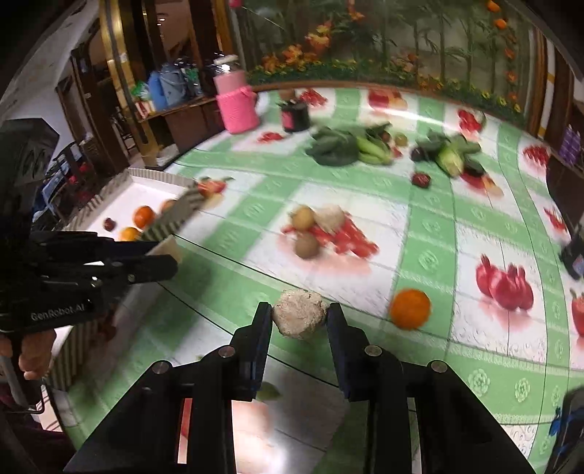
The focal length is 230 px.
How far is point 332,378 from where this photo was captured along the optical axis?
5.02 inches

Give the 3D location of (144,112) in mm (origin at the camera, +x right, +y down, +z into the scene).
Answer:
(-1288, -1111, 1426)

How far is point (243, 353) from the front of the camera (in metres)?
0.07

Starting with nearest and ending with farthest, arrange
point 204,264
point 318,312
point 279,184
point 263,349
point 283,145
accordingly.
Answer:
point 263,349 < point 318,312 < point 204,264 < point 279,184 < point 283,145

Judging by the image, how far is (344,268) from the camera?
0.19m

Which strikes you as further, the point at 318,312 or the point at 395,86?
the point at 395,86

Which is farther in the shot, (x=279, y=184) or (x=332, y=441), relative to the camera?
(x=279, y=184)

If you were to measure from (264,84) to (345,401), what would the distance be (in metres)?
1.49

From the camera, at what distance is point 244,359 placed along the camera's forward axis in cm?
7.2

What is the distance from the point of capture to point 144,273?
12.3cm

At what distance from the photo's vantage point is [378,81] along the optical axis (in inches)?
36.25

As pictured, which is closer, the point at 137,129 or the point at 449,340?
the point at 449,340

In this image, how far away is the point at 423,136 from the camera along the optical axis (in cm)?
37.2

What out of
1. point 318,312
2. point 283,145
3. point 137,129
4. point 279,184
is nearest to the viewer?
point 318,312

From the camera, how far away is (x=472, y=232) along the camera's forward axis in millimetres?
194

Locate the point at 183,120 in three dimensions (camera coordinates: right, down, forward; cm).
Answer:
(-77.2, -84.0, 131.3)

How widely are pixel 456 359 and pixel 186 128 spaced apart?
1.77 m

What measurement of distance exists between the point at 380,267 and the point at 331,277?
0.146ft

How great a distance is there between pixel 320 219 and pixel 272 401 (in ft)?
0.52

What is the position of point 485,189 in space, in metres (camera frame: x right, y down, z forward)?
(0.296, -0.081, 0.245)

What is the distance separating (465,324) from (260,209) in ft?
0.79

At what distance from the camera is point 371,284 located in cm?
17.3
